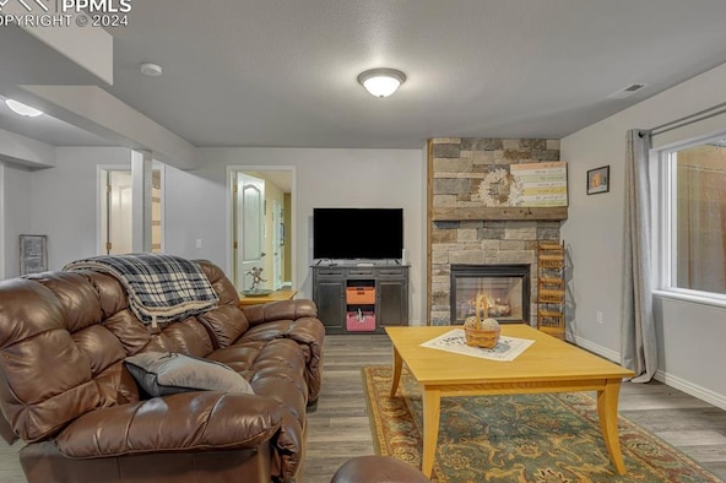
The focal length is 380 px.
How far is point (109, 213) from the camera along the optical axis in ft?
17.3

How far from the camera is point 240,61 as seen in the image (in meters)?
2.63

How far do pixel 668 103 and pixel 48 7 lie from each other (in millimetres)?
4140

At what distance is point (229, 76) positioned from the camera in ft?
9.45

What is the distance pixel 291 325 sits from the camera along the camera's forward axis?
2.77 m

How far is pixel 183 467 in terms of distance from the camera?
50.2 inches

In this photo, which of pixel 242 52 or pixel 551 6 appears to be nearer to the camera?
pixel 551 6

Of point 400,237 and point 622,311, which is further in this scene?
point 400,237

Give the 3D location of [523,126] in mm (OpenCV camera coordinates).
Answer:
(1750, -1250, 4104)

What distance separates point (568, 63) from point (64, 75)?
3183mm

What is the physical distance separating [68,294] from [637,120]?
427cm

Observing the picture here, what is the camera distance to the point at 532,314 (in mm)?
4610

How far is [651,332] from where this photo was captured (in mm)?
3055

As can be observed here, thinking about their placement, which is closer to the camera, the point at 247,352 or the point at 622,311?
the point at 247,352

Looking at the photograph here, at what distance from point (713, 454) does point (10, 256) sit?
7043 millimetres

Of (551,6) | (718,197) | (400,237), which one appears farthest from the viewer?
(400,237)

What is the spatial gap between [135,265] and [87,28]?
52.3 inches

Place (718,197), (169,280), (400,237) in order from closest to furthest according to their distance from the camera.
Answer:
(169,280) → (718,197) → (400,237)

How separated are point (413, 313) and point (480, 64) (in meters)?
3.36

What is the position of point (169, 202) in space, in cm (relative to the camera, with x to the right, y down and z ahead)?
(-262, -52, 520)

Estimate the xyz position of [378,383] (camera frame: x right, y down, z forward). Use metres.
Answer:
(0.13, 1.15, 3.06)

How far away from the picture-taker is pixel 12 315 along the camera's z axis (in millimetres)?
1244

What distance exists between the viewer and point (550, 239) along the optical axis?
15.3ft
